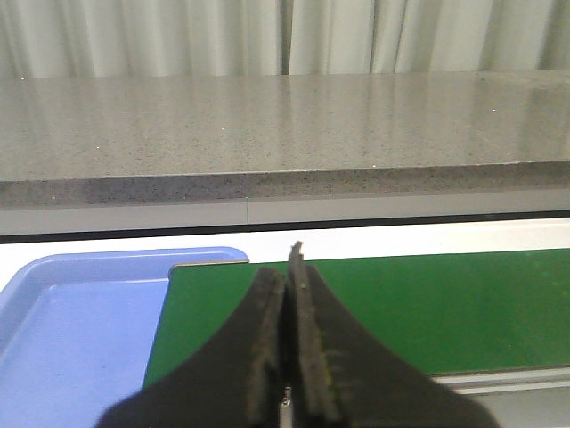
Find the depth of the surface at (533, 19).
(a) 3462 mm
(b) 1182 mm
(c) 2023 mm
(b) 1182 mm

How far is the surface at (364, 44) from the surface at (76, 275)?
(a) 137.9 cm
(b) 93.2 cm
(b) 93.2 cm

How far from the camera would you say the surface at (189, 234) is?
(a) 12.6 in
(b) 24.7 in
(b) 24.7 in

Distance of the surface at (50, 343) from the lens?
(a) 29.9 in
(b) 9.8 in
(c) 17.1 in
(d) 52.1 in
(c) 17.1 in

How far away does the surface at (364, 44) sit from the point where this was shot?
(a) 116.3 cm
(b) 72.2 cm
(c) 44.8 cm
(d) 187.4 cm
(a) 116.3 cm

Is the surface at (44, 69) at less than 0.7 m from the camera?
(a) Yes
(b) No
(b) No

